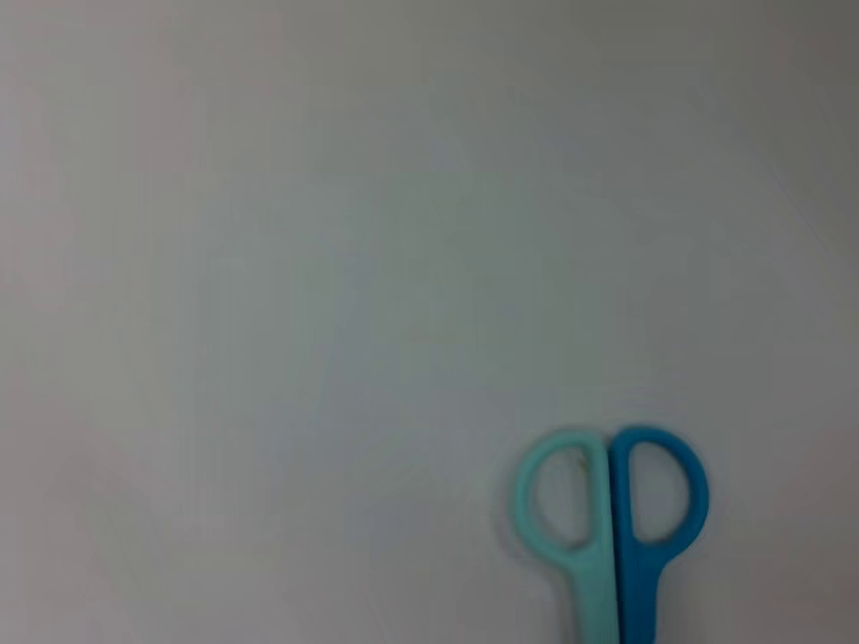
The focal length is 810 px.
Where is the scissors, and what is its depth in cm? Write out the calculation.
Location: (612, 570)
Endpoints: (520, 534), (697, 534)
Apparent size = 697 - 520 = 177 px
Physical size ≈ 4.8 cm
Depth = focal length · physical size / apparent size = 810 · 4.8 / 177 = 22.0 cm
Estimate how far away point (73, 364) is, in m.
0.197
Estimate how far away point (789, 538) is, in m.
0.218
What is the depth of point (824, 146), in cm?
23.1
